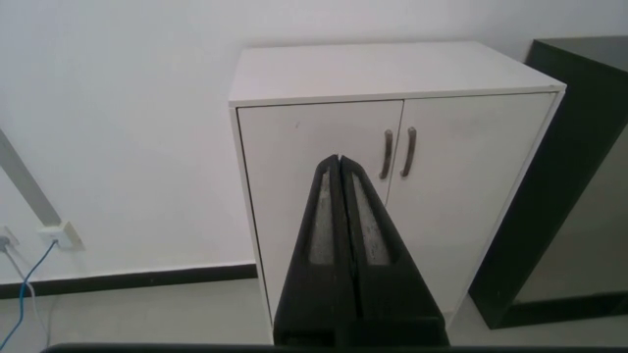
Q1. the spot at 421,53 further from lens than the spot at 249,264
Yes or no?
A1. No.

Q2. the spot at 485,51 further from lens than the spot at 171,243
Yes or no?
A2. No.

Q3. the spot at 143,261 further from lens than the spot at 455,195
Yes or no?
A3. Yes.

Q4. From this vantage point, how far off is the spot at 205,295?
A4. 45.6 inches.

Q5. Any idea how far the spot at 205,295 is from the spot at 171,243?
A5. 9.3 inches.

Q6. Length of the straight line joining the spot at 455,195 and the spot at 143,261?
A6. 40.5 inches.

